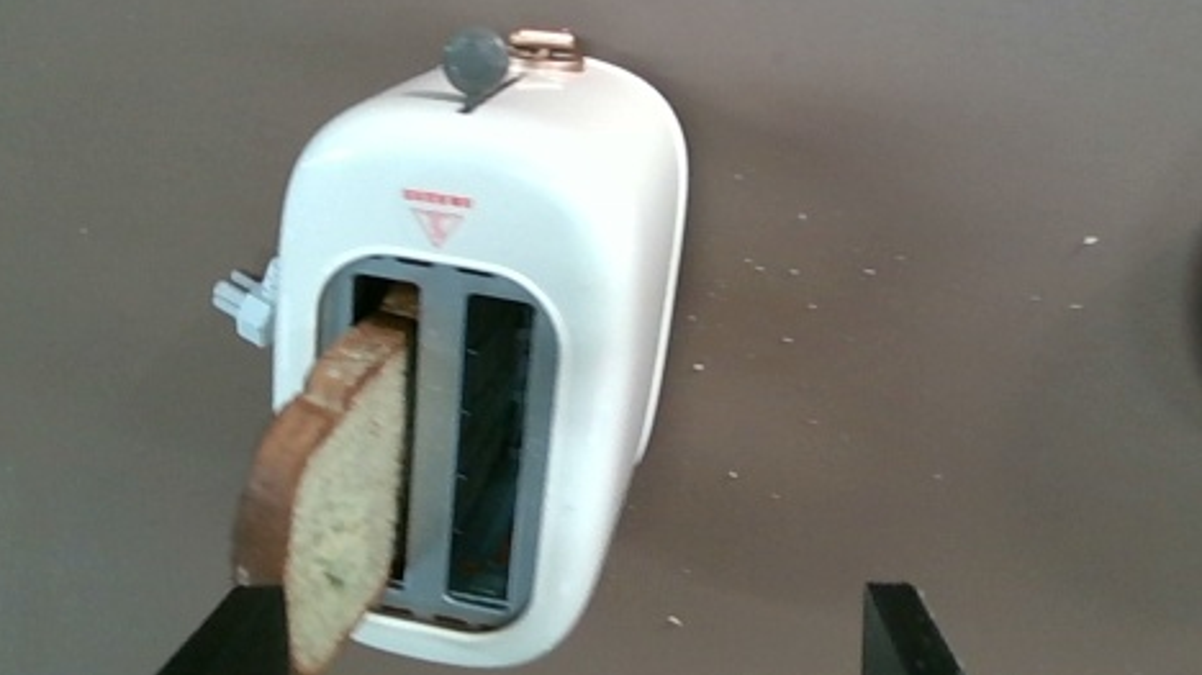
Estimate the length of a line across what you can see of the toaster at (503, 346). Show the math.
Physical size ≈ 20.0 cm
Edges: (395, 87), (600, 575)
Size in pixels = sqrt((600 - 395)^2 + (575 - 87)^2) = 529 px
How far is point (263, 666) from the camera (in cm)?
14.3
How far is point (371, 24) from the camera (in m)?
0.487
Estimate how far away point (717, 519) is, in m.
0.541
